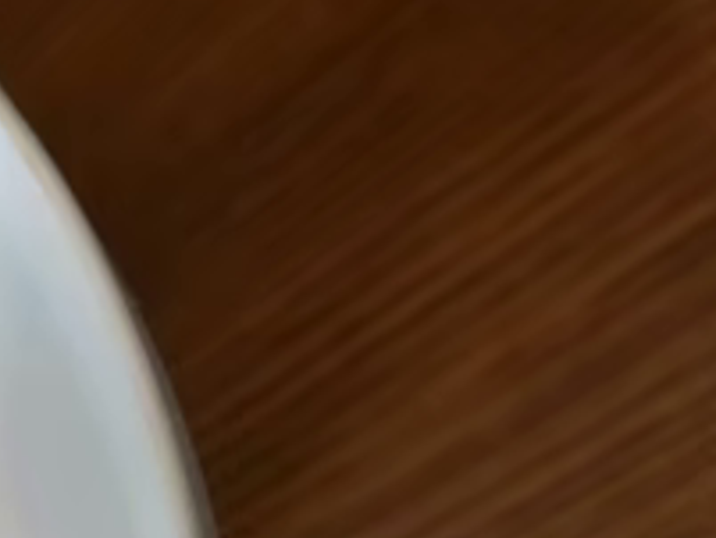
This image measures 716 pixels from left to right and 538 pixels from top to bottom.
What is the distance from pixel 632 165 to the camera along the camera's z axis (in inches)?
5.81

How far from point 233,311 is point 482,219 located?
0.035 metres

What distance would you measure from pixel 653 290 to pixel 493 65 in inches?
1.35

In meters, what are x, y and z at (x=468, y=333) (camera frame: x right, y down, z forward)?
(0.014, 0.008, 0.151)

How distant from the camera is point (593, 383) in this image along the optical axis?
149 millimetres

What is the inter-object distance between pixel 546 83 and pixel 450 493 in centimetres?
5.4

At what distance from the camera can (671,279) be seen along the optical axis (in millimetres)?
147

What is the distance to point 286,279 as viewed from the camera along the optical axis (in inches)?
6.11

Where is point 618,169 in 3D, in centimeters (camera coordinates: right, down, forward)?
(3.2, -1.2, 14.8)

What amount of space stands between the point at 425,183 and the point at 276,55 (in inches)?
1.04

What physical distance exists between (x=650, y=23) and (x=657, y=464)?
55 mm

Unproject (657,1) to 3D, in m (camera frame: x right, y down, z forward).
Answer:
(0.036, -0.033, 0.146)

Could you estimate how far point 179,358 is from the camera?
158 millimetres

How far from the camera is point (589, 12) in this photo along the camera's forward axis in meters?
0.148

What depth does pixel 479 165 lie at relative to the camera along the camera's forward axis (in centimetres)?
15.1

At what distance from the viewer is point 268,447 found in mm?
156

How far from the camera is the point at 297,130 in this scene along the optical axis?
0.154m

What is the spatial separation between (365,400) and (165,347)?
2.8 cm
